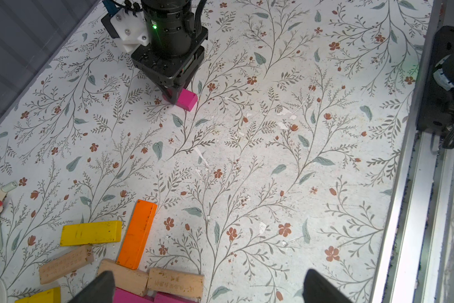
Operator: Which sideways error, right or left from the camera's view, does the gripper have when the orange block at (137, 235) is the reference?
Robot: right
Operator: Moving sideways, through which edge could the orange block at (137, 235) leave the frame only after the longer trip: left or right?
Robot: right
